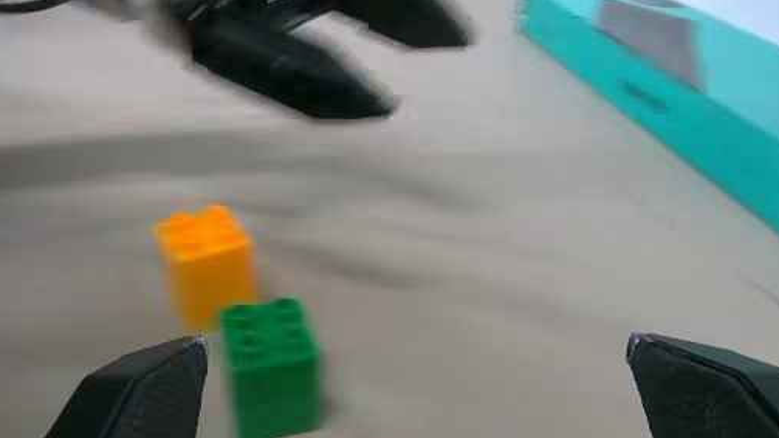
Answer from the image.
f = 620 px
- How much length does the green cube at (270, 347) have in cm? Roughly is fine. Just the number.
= 4
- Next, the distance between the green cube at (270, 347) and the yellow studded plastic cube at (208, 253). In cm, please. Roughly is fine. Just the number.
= 6
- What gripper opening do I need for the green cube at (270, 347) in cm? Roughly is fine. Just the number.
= 3
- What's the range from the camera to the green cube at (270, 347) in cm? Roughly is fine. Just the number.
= 19
